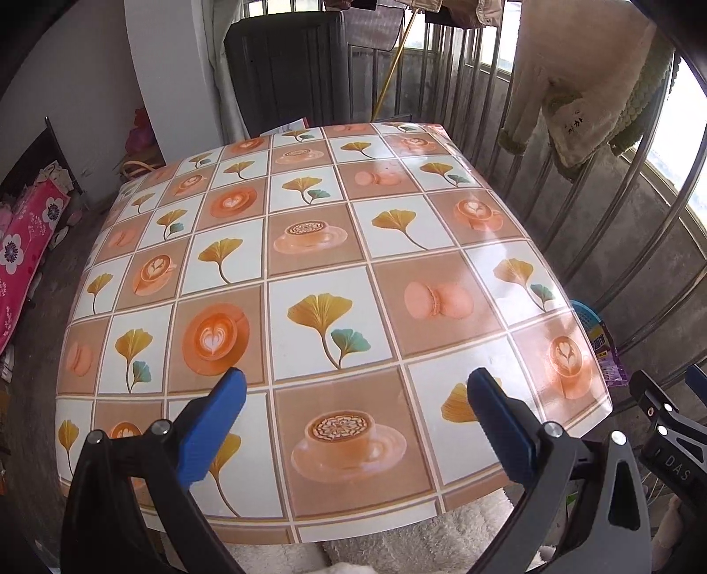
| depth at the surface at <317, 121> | 94.7 centimeters |
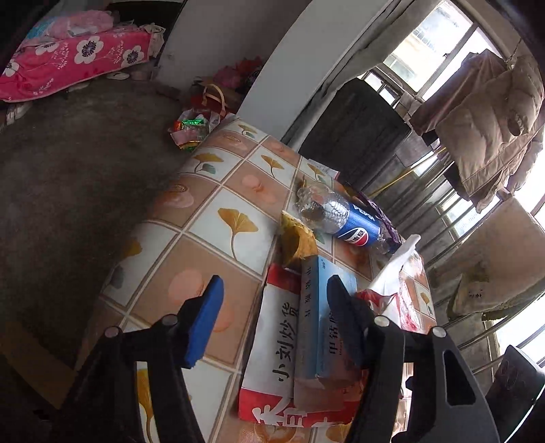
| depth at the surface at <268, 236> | 26.3 centimeters |
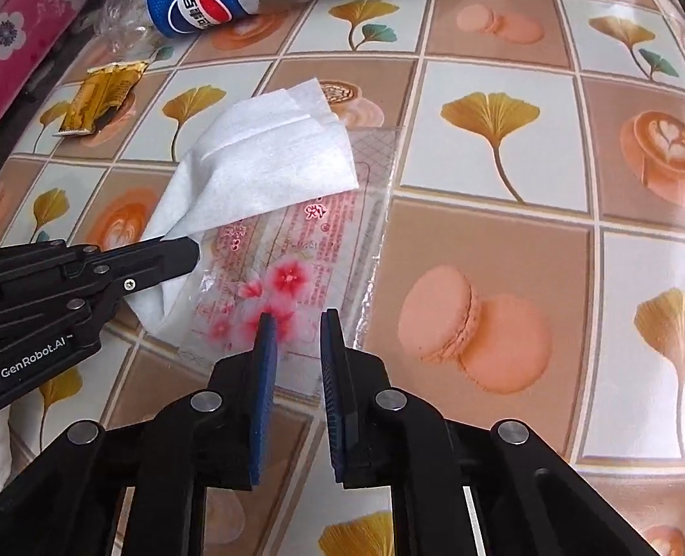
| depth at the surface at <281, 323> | 15.5 centimeters |
